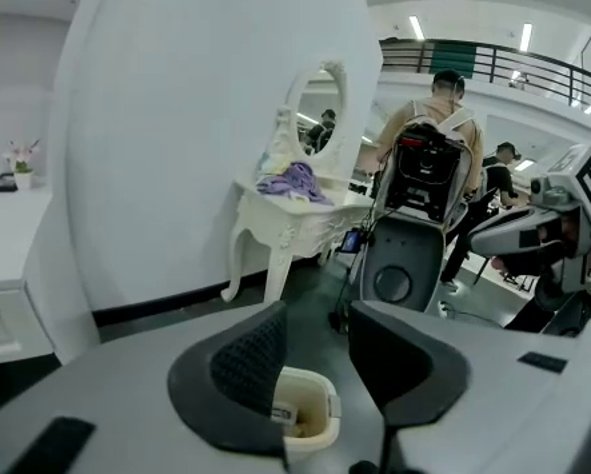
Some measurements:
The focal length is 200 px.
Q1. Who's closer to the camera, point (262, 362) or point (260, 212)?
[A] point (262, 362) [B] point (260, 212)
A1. A

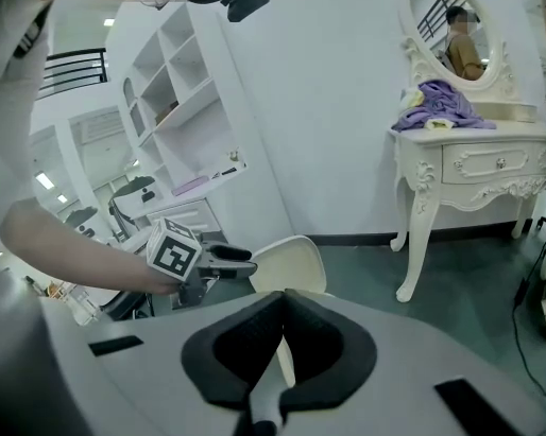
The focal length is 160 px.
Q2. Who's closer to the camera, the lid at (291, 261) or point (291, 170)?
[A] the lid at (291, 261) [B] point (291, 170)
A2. A

